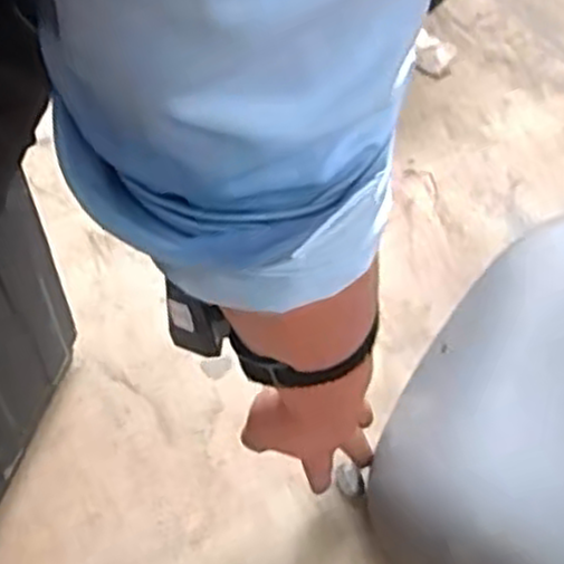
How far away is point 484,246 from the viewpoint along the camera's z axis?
0.853m

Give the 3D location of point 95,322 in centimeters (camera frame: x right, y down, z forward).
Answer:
(-18.2, 4.0, 81.4)

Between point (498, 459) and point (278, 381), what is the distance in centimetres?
26.7

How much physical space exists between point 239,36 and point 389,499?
1.687 ft

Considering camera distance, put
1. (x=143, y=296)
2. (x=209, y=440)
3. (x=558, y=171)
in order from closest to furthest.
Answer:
(x=209, y=440)
(x=143, y=296)
(x=558, y=171)

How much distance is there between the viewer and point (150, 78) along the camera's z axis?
0.220 metres

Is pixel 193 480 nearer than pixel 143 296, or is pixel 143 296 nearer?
pixel 193 480

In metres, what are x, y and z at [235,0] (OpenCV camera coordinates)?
(-0.011, -0.065, 0.201)

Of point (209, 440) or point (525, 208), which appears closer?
point (209, 440)

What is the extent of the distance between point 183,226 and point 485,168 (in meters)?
0.664

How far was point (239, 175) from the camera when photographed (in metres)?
0.254

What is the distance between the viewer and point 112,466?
706 millimetres

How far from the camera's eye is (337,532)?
0.665m

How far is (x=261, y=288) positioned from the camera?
0.316 m

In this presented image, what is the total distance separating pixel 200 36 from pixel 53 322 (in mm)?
539

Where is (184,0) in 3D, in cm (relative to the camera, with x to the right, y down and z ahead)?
(-2.3, -6.4, 19.9)

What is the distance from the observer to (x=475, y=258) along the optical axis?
2.759 feet

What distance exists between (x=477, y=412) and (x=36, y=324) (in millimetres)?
355

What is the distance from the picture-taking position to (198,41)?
0.683ft

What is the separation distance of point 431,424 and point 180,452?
213 millimetres

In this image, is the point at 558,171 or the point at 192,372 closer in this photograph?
the point at 192,372

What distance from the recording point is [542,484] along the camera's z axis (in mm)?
618

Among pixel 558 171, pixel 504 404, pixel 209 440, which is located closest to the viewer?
pixel 504 404
